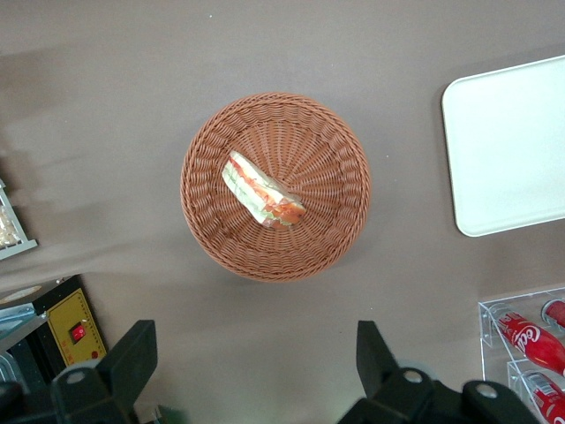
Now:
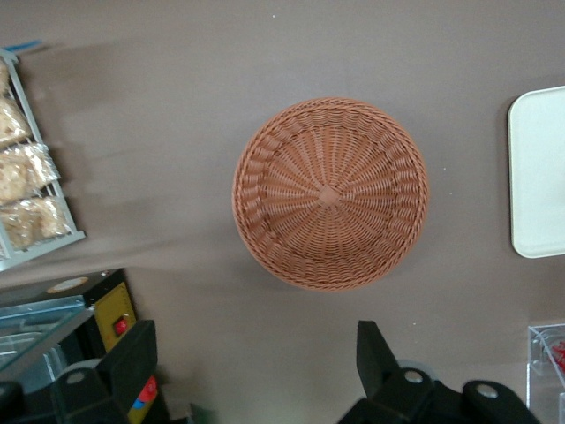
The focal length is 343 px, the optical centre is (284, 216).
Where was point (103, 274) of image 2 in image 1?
[58, 281]
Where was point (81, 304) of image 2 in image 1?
[31, 312]
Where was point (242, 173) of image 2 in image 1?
[188, 172]
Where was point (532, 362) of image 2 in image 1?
[484, 336]
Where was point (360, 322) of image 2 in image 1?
on the gripper
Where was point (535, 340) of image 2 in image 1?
[485, 315]
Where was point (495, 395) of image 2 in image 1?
on the gripper
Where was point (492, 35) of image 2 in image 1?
[420, 27]
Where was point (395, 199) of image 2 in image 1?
[342, 188]
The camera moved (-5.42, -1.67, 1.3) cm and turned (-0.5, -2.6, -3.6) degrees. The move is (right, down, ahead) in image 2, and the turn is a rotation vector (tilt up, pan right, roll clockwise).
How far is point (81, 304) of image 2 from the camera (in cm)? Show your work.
In image 1: (31, 312)
Lens distortion: small
Without the rotation = (31, 312) rotated by (0.5, 2.6, 3.6) degrees = (50, 291)
Parallax in x = 50 - 81 = -31 px
Pixels from centre = 50 - 284 = -234 px
Depth = (focal length · move right - pixels from centre · move ahead) / parallax = (343 · (-5.42) - (-234) · 1.3) / (-31) = (-1859.06 - (-304.2)) / (-31) = -1554.86 / (-31) = 50.2 cm
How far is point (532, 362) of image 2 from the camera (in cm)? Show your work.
In image 1: (484, 336)
Lens distortion: small
Without the rotation = (484, 336) rotated by (0.5, 2.6, 3.6) degrees = (497, 349)
Parallax in x = 497 - 532 = -35 px
Pixels from centre = 497 - 284 = 213 px
Depth = (focal length · move right - pixels from centre · move ahead) / parallax = (343 · (-5.42) - 213 · 1.3) / (-35) = (-1859.06 - 276.9) / (-35) = -2135.96 / (-35) = 61.0 cm
